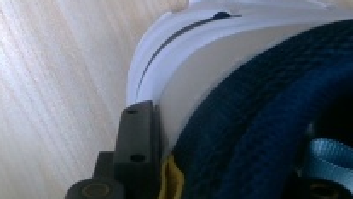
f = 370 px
Question: For my depth test, please say which of point <263, 9> and point <316, 46> is the farther object.
Answer: point <263, 9>

Question: For my depth test, please say which of point <142, 162> and point <16, 130> is the farther object.
Answer: point <16, 130>

Question: For my depth test, please say which of point <217, 189> and point <140, 41> is the farther object.
Answer: point <140, 41>

Question: Distance from point <142, 162> to point <217, 189>?
Answer: about 1.8 cm

Question: Say the depth of point <263, 89>.
Answer: about 7.6 cm

Question: Estimate the distance that separates point <263, 89> and point <140, 41>.
Answer: about 7.7 cm

